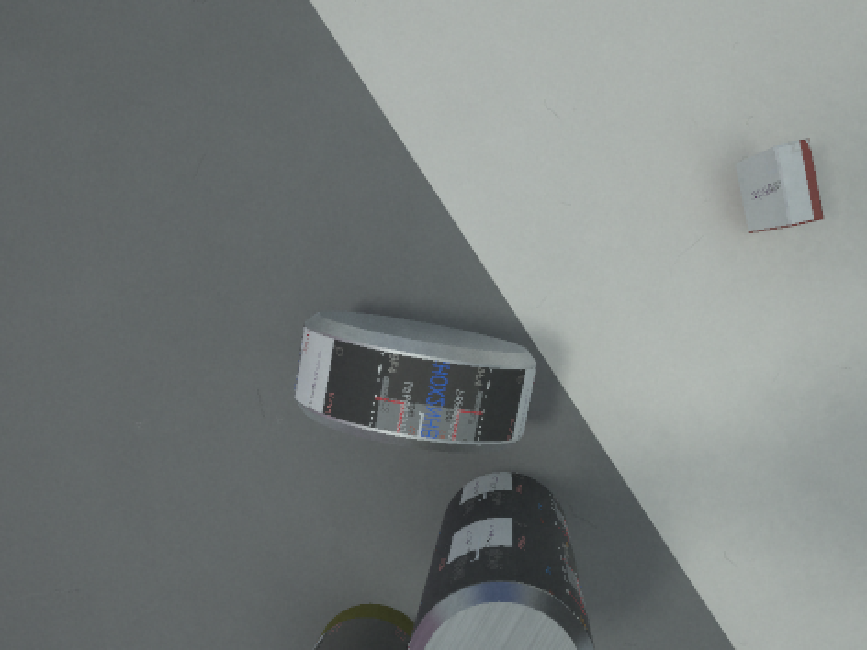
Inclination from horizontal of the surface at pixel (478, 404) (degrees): 36
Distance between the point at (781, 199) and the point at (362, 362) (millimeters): 155
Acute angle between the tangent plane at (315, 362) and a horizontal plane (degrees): 50
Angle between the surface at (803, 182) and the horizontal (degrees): 0
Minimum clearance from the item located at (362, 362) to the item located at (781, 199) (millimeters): 99
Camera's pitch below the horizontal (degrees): 84
